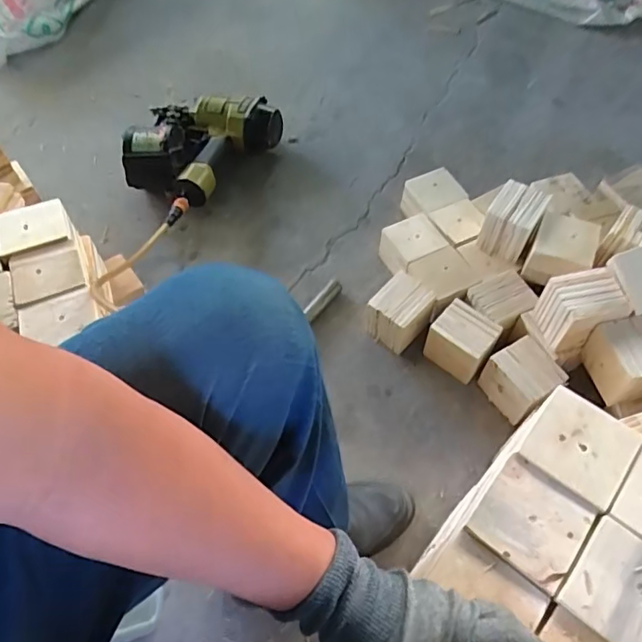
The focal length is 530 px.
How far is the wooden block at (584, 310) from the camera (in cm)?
79.9
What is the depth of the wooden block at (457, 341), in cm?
86.8
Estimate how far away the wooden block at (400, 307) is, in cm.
89.3
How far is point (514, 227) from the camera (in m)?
0.882
